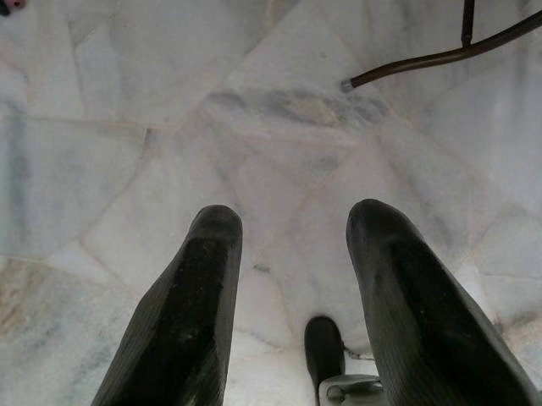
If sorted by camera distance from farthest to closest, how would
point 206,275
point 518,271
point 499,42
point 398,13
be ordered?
1. point 398,13
2. point 518,271
3. point 499,42
4. point 206,275

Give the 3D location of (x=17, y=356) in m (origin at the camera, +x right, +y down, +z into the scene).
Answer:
(-0.497, 0.300, 0.669)

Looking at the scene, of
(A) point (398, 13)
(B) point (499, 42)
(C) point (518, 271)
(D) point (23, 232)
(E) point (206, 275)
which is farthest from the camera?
(A) point (398, 13)

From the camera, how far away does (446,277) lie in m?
0.07

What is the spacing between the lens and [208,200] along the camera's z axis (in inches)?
27.71

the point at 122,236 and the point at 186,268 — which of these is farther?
the point at 122,236

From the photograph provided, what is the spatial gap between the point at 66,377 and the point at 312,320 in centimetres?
48.1

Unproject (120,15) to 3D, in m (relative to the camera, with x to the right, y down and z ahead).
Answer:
(-0.371, -0.455, 0.835)

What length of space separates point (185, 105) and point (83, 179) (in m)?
0.27

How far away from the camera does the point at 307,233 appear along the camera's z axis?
678mm

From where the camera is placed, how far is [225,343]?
65mm

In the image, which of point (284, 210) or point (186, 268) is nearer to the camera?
point (186, 268)

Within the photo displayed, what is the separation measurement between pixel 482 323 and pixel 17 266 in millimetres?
857

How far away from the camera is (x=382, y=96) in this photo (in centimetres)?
73.1

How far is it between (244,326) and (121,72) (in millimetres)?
630

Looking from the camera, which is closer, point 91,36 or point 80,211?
point 80,211

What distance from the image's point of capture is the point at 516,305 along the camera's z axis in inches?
25.17

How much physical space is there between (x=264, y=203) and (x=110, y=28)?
58.1 cm

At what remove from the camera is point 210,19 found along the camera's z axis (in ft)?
2.67

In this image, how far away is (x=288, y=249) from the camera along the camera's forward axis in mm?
674

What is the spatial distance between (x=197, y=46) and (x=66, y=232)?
1.638 ft

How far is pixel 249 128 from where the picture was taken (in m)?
0.73

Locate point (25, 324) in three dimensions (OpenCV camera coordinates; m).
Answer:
(-0.488, 0.241, 0.678)
